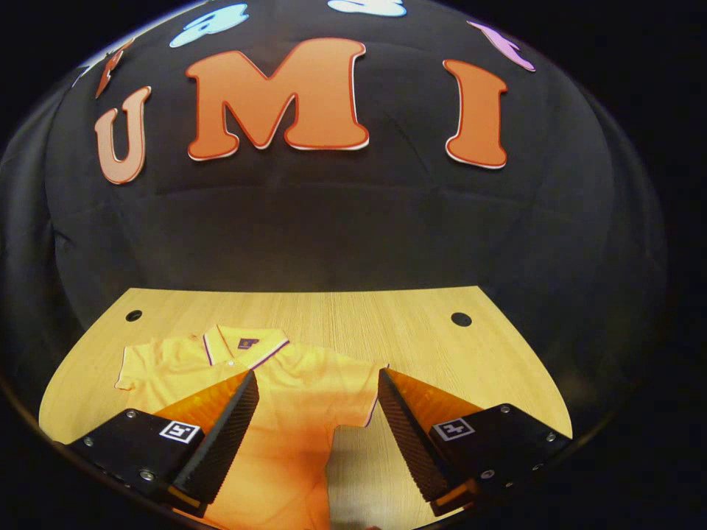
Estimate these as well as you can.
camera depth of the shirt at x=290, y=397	30.0 centimeters
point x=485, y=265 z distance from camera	60.4 centimeters
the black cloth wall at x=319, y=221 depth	48.6 centimeters
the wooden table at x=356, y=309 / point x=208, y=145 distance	52.4 centimeters
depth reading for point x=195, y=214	43.4 centimeters
